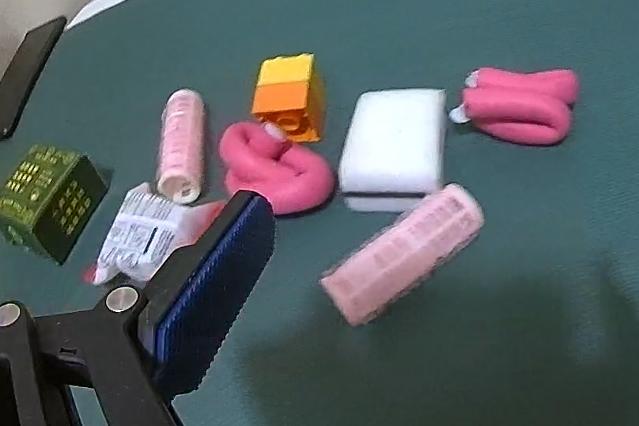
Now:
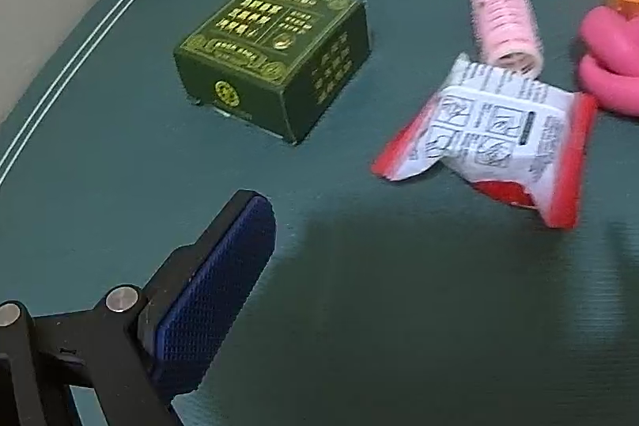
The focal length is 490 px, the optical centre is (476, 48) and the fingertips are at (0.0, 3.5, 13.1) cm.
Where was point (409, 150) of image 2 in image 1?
[97, 262]
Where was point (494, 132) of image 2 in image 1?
[132, 246]
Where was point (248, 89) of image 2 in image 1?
[21, 230]
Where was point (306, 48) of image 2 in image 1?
[46, 197]
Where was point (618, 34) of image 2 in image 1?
[240, 147]
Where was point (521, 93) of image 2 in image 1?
[155, 213]
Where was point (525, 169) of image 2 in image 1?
[145, 272]
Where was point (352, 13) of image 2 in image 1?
[76, 165]
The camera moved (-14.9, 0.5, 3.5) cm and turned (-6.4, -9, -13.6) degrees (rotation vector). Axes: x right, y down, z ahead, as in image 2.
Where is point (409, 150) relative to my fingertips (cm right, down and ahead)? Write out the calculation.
Match in image 1: (97, 262)
Lens distortion: too large to triangulate
Depth by eye ≈ 16.8 cm
Right of the camera = (x - centre x) * depth / focal length = (409 - 476) * 16.8 / 490 = -2.3 cm
Down from the camera = (y - centre y) * depth / focal length = (150 - 48) * 16.8 / 490 = 3.5 cm
From the fingertips = (right, down, depth) - fingertips = (-2.3, 3.5, 16.8) - (0.0, 3.5, 13.1) = (-2.3, 0.0, 3.7) cm
Would closing now pinch that exact spot? no
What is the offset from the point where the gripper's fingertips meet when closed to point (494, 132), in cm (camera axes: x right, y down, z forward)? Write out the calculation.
Match in image 1: (132, 246)
Lens distortion: too large to triangulate
Depth by eye ≈ 16.5 cm
Right of the camera = (x - centre x) * depth / focal length = (494 - 476) * 16.5 / 490 = 0.6 cm
Down from the camera = (y - centre y) * depth / focal length = (132 - 48) * 16.5 / 490 = 2.8 cm
From the fingertips = (right, down, depth) - fingertips = (0.6, 2.8, 16.5) - (0.0, 3.5, 13.1) = (0.6, -0.7, 3.4) cm
Would closing now pinch that exact spot? no
